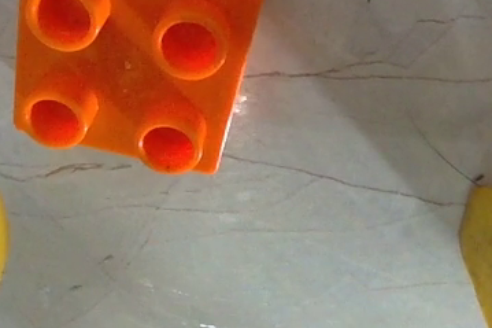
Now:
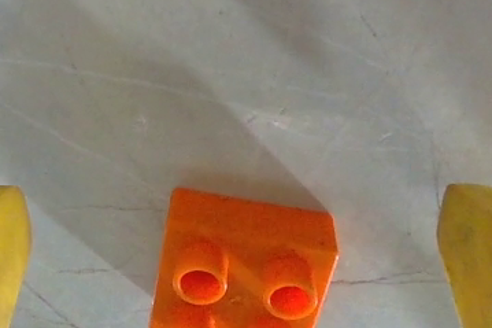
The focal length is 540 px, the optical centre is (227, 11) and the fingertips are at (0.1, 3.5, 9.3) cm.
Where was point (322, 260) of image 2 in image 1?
[241, 2]
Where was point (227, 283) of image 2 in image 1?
[103, 24]
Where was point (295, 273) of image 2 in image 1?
[198, 10]
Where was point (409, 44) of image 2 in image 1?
out of view
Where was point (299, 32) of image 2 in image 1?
out of view
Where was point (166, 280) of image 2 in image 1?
[23, 19]
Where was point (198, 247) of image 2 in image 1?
out of view
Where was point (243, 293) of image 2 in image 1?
[129, 47]
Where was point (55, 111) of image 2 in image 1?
out of view
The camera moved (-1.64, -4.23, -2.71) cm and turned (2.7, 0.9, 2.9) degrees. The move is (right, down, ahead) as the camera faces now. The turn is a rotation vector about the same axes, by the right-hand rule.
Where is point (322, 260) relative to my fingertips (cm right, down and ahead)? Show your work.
In image 1: (241, 2)
Lens distortion: small
Corrected for the turn = (241, 2) rotated by (-2.7, -0.9, -2.9) degrees = (233, 27)
Disparity in y = 27 - 260 = -233 px
Pixels from centre = 27 - 11 = 16 px
Depth = (focal length · move down - pixels from centre · move ahead) / disparity = (540 · (-4.23) - 16 · (-2.71)) / (-233) = (-2284.2 - (-43.36)) / (-233) = -2240.84 / (-233) = 9.6 cm
Right of the camera = (x - centre x) · depth / focal length = (322 - 227) · 9.6 / 540 = 1.7 cm
Down from the camera = (y - centre y) · depth / focal length = (260 - 11) · 9.6 / 540 = 4.4 cm
Offset = (right, down, depth) - fingertips = (1.7, 4.4, 9.6) - (0.1, 3.5, 9.3) = (1.6, 0.9, 0.3) cm
Is that point where the fingertips would close? maybe
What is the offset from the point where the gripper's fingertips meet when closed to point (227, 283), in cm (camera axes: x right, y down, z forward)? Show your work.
In image 1: (103, 24)
Lens distortion: small
Corrected for the turn = (103, 24) rotated by (-2.7, -0.9, -2.9) degrees = (95, 56)
Disparity in y = 56 - 283 = -227 px
Pixels from centre = 56 - 11 = 45 px
Depth = (focal length · move down - pixels from centre · move ahead) / disparity = (540 · (-4.23) - 45 · (-2.71)) / (-227) = (-2284.2 - (-121.95)) / (-227) = -2162.25 / (-227) = 9.5 cm
Right of the camera = (x - centre x) · depth / focal length = (227 - 227) · 9.5 / 540 = 0.0 cm
Down from the camera = (y - centre y) · depth / focal length = (283 - 11) · 9.5 / 540 = 4.8 cm
Offset = (right, down, depth) - fingertips = (0.0, 4.8, 9.5) - (0.1, 3.5, 9.3) = (-0.1, 1.3, 0.2) cm
Is that point where the fingertips would close? maybe
